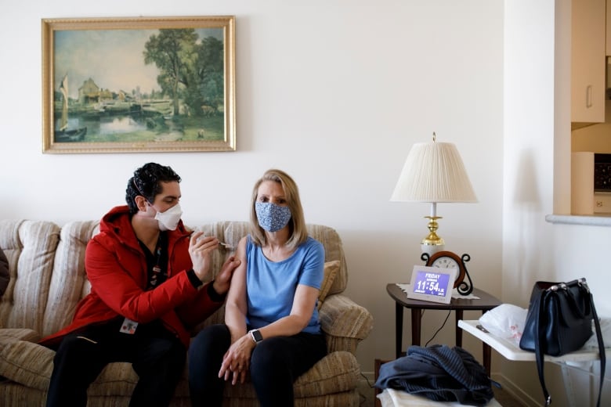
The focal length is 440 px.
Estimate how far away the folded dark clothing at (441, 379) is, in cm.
130.6
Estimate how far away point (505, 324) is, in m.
1.393
